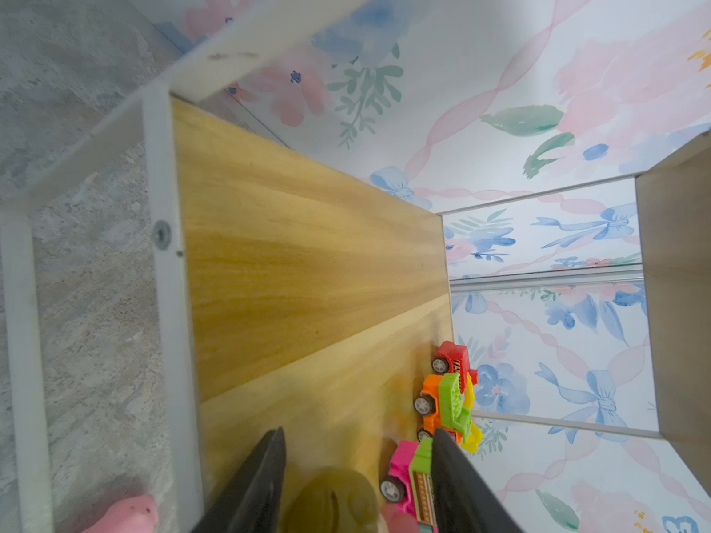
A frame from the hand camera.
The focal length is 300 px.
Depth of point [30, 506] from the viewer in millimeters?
156
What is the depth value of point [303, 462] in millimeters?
112
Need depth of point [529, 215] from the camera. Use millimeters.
540
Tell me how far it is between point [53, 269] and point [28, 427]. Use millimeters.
81
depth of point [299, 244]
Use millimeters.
120
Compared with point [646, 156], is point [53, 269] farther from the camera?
no
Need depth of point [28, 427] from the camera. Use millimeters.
159
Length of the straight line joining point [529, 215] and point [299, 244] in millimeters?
544
